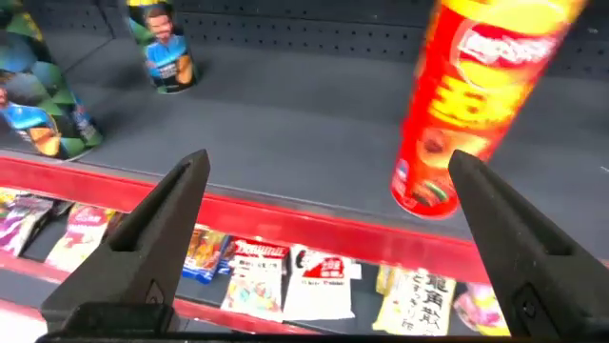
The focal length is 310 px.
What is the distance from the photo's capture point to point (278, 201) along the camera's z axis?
29.6 cm

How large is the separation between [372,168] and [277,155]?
4.02 inches

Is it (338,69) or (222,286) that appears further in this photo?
(222,286)

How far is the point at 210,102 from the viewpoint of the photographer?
1.355ft

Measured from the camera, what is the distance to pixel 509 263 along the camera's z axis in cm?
8.8

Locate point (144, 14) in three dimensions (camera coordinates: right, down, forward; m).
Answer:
(-0.176, -0.175, 0.344)

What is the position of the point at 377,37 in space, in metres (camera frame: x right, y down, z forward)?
(0.108, -0.198, 0.456)

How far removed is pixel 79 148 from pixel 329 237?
28.7cm

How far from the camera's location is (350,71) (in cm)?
45.8

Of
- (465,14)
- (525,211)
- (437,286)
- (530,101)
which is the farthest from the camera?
(437,286)

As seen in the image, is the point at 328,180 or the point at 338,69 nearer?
the point at 328,180

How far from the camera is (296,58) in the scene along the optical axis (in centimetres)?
48.8

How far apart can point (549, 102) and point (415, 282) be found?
40.0 cm

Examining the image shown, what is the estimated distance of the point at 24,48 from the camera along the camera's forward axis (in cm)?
26.3

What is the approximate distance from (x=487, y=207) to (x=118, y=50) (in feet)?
1.997

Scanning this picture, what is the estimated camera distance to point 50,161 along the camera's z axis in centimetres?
33.8

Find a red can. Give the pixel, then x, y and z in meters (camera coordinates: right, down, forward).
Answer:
[476,105], at (0.102, -0.040, 0.185)

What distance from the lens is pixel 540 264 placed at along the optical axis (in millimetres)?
75
